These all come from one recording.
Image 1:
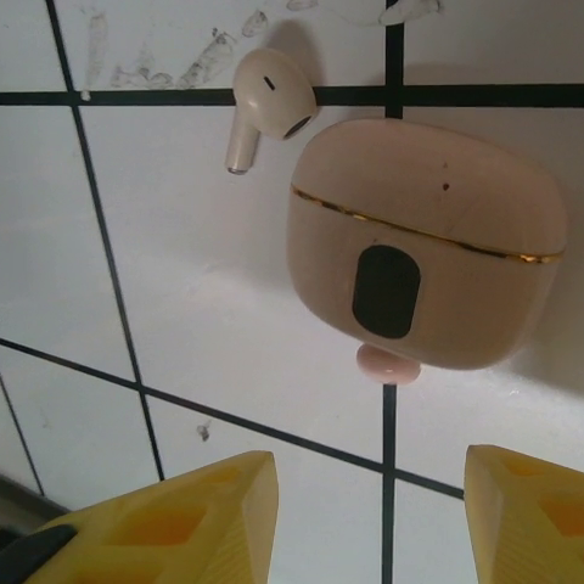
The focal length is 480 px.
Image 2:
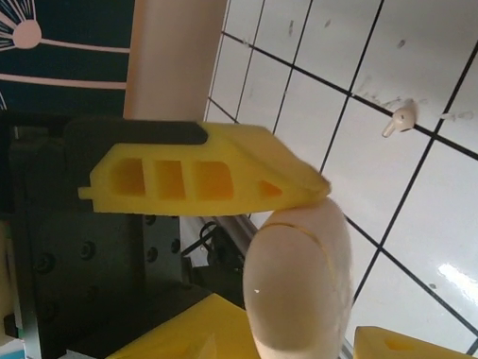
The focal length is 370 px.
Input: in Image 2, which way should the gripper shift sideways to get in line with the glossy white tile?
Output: Right
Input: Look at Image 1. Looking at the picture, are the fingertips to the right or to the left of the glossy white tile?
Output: Right
